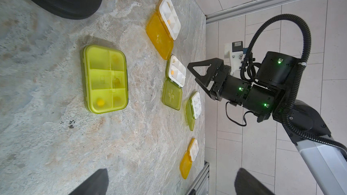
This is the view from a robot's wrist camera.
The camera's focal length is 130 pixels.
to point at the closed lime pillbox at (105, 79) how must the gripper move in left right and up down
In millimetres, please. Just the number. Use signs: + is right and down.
(-99, -17)

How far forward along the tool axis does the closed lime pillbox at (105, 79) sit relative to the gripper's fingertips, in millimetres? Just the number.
130

